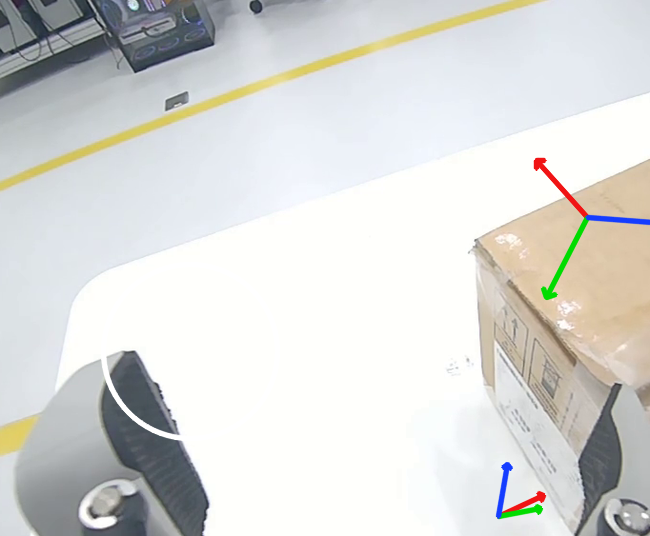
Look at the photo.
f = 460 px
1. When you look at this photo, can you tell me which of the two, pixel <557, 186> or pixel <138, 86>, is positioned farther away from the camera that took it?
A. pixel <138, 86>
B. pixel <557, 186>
A
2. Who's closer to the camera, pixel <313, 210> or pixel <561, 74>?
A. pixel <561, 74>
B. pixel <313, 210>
B
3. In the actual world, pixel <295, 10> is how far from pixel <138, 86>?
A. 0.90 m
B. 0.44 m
A
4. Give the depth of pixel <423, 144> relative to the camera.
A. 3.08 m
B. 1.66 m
B
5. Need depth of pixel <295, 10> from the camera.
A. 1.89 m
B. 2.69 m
B
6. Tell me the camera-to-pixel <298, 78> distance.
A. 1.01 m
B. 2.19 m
B
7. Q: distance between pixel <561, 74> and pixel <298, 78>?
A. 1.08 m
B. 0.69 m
A
